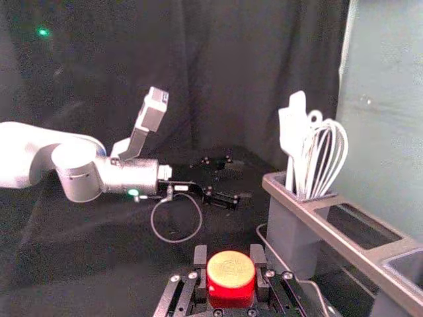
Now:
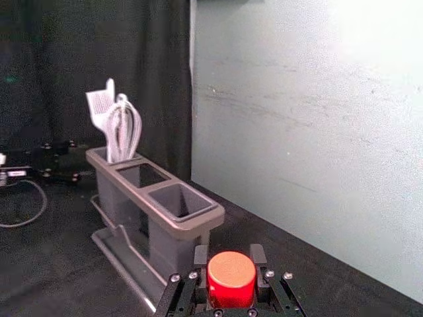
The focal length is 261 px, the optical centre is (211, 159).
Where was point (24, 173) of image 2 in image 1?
[187, 188]
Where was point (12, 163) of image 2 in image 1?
[178, 177]
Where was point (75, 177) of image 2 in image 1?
[236, 199]
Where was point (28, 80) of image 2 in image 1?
[179, 91]
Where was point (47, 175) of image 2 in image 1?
[209, 194]
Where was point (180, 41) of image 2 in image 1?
[331, 46]
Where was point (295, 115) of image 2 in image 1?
out of view
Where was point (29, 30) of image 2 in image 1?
[186, 44]
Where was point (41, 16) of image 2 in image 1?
[198, 30]
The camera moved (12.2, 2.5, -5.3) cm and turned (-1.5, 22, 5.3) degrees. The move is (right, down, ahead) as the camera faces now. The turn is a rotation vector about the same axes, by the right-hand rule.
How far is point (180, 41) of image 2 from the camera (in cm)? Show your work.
Same point in image 1: (331, 46)
Lens distortion: small
With the camera's turn undone = (331, 46) rotated by (1.5, -22, -5.3) degrees = (214, 42)
Shift in x = 214 - 180 = 34 px
Pixels from centre = 214 - 211 = 3 px
Depth = (focal length * move right - pixels from centre * move ahead) / shift = (261 * 12.2 - 3 * (-5.3)) / 34 = (3184.2 - (-15.9)) / 34 = 3200.1 / 34 = 94.1 cm
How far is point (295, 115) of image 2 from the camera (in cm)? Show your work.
Same point in image 1: out of view, so can't triangulate
Depth: about 74.7 cm
